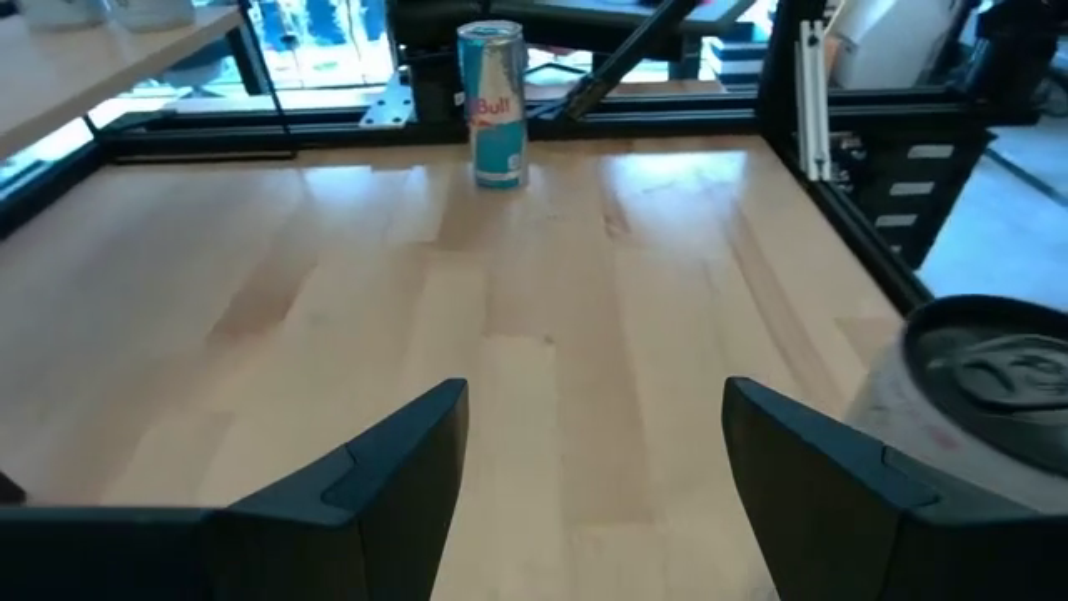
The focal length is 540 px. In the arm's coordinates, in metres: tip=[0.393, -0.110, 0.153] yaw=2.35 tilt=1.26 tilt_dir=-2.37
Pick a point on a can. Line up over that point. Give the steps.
Can: pixel (491, 42)
Spot straight below the gripper: below the picture
Gap right in the picture: about -0.045 m
Gap up in the picture: about 0.379 m
Picture right, in the arm's axes = (cos(yaw), sin(yaw)) = (cos(2.35), sin(2.35)) = (-0.703, 0.711)
Picture up, in the arm's axes = (-sin(yaw), cos(yaw)) = (-0.711, -0.703)
Move = gap right * picture right + gap up * picture up = -0.045 * (-0.703, 0.711) + 0.379 * (-0.711, -0.703) = (-0.238, -0.298) m
Target = tip + move = (0.393, -0.110) + (-0.238, -0.298) = (0.155, -0.408) m
Distance to move = sqrt((-0.238)^2 + (-0.298)^2) = 0.381 m
Lined up before moving (within 0.02 m)? 0.381 >= 0.02, so no
